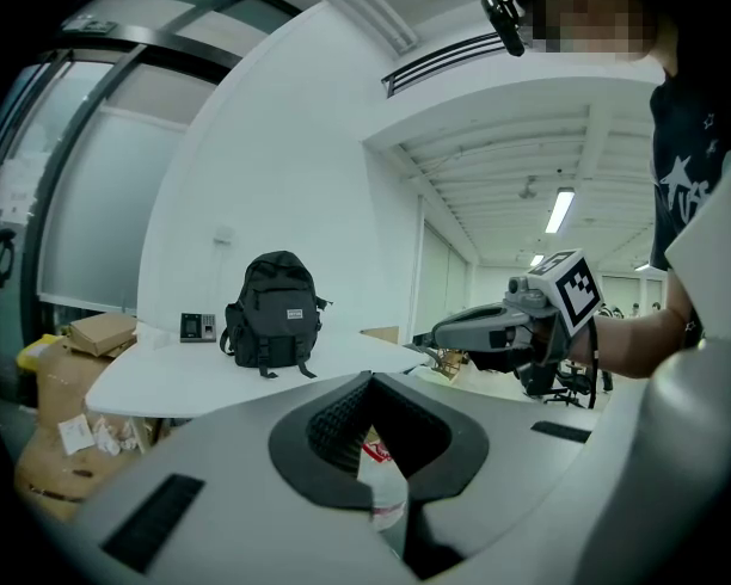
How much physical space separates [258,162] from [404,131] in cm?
119.6

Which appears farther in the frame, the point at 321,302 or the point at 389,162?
the point at 389,162

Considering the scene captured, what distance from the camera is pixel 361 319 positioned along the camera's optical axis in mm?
1570

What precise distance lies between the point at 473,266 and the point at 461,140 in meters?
4.229

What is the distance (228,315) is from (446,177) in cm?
264.6

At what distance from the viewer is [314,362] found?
2.132 feet

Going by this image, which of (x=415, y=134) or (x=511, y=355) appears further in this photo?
(x=415, y=134)

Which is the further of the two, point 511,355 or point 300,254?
point 300,254

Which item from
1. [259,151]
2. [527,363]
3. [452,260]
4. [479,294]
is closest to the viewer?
[527,363]

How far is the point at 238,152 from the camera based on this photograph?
2.342 feet

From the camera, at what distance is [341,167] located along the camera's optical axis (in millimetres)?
1250

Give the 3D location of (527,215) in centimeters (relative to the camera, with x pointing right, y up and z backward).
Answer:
(272.5, 129.5, -226.2)

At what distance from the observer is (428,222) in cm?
286.2

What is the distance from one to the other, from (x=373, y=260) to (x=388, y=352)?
3.169 feet

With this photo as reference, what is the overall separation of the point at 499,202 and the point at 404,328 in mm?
2420

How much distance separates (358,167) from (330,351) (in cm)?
149.4

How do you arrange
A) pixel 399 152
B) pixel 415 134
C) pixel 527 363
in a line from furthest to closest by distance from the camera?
1. pixel 399 152
2. pixel 415 134
3. pixel 527 363

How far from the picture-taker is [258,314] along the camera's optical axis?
50.2 cm

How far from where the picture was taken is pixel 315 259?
3.894 feet

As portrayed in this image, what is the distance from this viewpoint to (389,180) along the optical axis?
68.30 inches

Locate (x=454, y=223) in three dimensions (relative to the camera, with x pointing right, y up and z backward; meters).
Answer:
(1.687, 1.306, -3.075)

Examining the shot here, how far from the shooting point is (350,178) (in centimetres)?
133.6

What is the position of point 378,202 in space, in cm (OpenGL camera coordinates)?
(11.8, 87.0, -161.8)
